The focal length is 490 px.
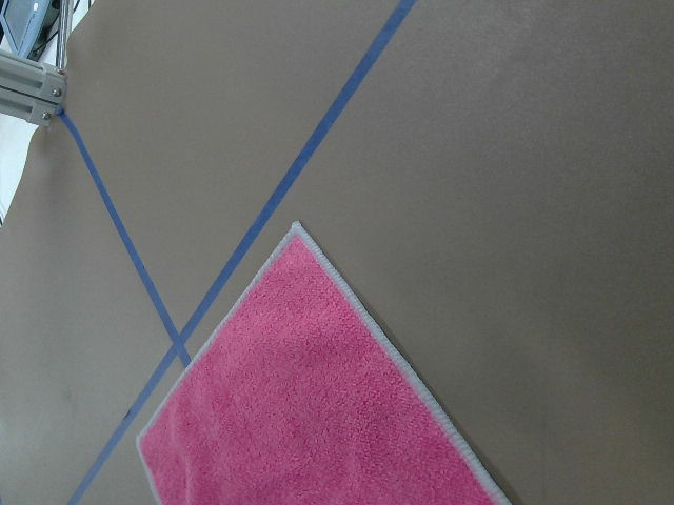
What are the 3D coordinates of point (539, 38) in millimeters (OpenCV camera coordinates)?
(96, -101, 230)

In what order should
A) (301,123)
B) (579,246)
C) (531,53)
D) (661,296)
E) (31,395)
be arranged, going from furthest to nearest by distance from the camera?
(31,395), (301,123), (531,53), (579,246), (661,296)

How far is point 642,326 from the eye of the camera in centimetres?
19.3

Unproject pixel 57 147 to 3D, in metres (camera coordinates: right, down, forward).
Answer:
(-0.332, -0.122, 0.575)

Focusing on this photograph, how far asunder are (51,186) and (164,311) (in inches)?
11.46

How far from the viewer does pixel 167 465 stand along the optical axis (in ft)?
1.23

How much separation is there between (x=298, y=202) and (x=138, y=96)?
24.9 centimetres

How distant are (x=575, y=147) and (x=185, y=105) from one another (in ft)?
1.04

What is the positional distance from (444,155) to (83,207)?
418 mm

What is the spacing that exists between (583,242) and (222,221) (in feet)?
0.82

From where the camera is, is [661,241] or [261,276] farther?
[261,276]

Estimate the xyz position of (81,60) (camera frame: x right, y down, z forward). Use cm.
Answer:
(-29.3, -21.9, 55.6)

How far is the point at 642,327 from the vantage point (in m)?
0.19

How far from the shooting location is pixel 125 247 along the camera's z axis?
453 millimetres

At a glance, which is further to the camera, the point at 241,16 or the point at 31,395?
the point at 31,395

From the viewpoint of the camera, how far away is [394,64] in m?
0.28

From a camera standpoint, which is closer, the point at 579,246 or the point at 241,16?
the point at 579,246

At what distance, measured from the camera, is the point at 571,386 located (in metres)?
0.21

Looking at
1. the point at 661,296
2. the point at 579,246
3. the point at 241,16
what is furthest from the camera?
the point at 241,16

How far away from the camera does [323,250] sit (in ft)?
0.99

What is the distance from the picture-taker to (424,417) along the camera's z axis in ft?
0.80

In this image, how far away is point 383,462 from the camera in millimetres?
255

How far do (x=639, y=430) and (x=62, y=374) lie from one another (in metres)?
0.52
